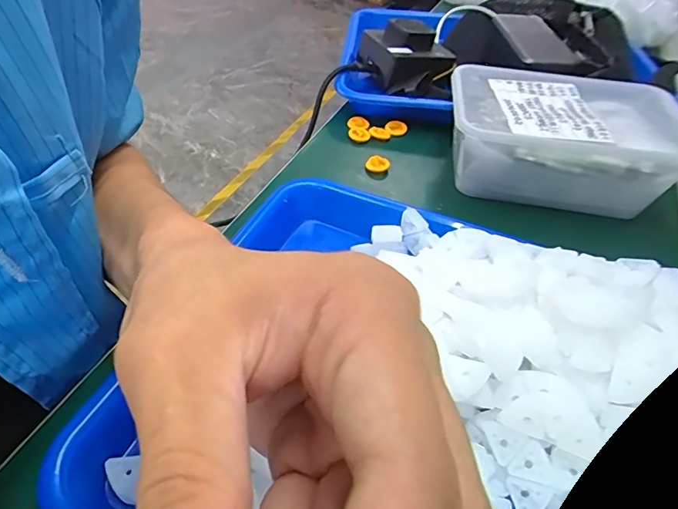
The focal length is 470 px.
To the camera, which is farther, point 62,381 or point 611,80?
point 611,80

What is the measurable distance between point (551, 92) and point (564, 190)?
0.288 ft

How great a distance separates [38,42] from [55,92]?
1.8 centimetres

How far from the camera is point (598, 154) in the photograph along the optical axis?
0.340 m

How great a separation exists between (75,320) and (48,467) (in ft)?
0.211

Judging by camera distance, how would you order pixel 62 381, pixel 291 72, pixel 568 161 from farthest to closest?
pixel 291 72 → pixel 568 161 → pixel 62 381

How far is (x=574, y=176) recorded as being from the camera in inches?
14.03

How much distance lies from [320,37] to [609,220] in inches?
89.49

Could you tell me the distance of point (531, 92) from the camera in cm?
39.5

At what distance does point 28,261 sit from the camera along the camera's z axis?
0.504ft

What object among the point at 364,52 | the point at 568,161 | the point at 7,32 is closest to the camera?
the point at 7,32

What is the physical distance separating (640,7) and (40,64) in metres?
0.676

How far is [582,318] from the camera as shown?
21.7 cm

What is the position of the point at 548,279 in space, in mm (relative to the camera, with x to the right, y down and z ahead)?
(97, 12, 230)

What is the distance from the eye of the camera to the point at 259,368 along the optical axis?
0.105 m

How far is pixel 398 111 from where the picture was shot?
17.40 inches

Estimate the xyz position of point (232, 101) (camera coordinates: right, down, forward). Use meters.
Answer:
(-0.420, -0.598, 1.811)

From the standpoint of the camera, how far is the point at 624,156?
13.30 inches

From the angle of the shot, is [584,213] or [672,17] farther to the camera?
[672,17]

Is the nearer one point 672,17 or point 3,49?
point 3,49

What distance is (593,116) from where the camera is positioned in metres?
0.373

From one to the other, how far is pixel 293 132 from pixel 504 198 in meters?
1.382

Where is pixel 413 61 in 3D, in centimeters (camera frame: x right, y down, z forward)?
(7.0, -18.6, 46.3)
